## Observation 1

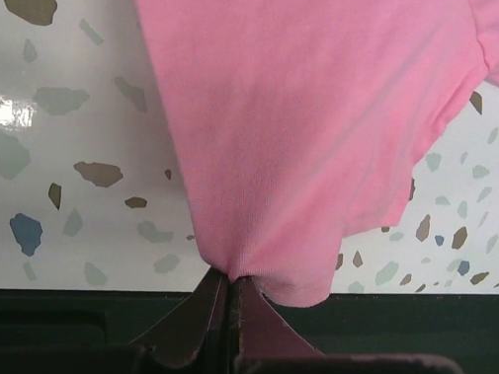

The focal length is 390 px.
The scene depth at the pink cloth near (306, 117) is 6.9 inches.
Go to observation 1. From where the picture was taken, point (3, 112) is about 6.2 inches away.
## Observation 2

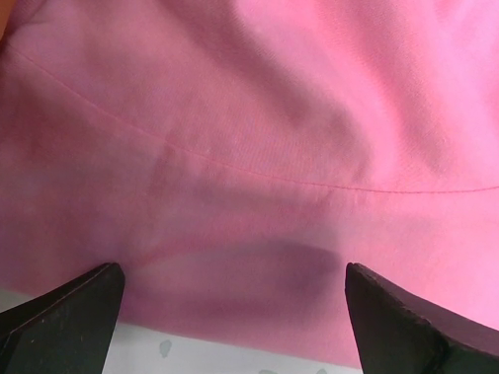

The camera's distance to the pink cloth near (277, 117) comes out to 5.8 inches.
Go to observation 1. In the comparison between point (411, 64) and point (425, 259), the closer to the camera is point (411, 64).
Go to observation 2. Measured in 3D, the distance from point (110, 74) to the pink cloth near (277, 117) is 2.4 inches.
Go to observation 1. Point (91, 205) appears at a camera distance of 7.2 inches.
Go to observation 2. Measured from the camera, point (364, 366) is 4.8 inches away.
